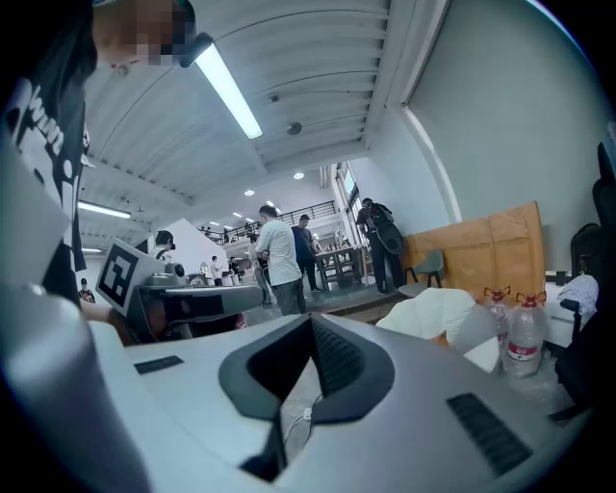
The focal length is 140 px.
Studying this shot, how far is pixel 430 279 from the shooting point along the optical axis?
43.15 inches

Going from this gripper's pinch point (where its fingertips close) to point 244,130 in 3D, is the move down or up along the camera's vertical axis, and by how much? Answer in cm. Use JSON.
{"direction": "up", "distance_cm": 127.7}

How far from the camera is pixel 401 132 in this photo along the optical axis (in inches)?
51.36

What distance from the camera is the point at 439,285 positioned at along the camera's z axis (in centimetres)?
107.9

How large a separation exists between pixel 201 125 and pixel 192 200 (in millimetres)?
1850

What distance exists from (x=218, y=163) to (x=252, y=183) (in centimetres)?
67.7

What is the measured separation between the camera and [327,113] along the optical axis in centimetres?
156.0

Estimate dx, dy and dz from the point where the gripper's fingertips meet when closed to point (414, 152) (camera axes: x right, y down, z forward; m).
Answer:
(1.206, -1.092, 1.151)

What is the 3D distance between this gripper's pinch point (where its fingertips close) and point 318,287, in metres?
2.860

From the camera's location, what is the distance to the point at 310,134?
191.3cm

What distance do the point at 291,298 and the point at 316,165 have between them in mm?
2217

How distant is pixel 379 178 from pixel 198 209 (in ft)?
11.935

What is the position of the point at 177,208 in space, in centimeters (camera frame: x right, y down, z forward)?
(-275.1, -76.6, 241.1)

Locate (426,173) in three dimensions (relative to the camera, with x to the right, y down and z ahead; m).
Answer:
(1.268, -0.757, 1.202)

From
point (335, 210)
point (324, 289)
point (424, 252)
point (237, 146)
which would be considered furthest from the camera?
point (335, 210)

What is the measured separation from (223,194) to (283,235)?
1.996 metres

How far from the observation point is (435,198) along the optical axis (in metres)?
1.191

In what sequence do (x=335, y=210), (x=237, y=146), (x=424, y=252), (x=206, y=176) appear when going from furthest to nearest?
(x=335, y=210) → (x=206, y=176) → (x=237, y=146) → (x=424, y=252)

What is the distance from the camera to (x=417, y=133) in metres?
1.145

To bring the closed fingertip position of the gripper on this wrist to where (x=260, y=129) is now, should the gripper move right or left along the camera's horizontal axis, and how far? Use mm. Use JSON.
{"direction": "left", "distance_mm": 516}

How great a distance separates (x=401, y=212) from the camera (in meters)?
1.894

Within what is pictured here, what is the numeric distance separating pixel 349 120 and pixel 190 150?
2347mm

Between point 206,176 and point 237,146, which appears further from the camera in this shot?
point 206,176

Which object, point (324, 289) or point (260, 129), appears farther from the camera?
point (324, 289)

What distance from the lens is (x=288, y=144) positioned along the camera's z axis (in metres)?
2.034

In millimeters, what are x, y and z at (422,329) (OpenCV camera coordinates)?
(874, 653, 849)

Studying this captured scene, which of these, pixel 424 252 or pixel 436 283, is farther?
pixel 424 252
